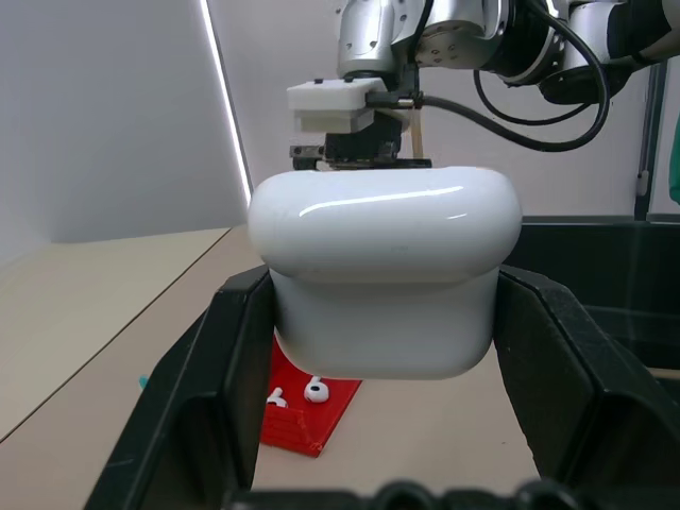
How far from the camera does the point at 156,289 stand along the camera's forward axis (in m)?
0.545

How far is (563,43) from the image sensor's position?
305mm

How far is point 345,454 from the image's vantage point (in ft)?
0.826

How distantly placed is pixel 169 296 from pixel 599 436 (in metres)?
0.521

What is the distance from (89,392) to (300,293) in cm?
35.2

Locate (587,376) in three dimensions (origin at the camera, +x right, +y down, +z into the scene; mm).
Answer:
(36, 18, 61)

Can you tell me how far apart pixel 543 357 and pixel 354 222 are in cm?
4.0

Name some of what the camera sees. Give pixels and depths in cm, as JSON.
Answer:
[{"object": "white case", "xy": [385, 266], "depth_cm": 7.8}]

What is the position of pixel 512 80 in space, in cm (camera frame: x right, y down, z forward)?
(13.8, -14.1, 33.1)

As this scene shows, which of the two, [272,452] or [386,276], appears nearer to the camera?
[386,276]

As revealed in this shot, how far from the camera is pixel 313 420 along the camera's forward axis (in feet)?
0.920

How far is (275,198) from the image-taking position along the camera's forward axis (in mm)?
80

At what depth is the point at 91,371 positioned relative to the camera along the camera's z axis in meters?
0.385

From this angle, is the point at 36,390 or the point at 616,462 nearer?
the point at 616,462

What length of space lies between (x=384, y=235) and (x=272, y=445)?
23.6cm

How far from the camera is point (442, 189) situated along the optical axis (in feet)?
0.249

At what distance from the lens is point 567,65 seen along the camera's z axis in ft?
1.011
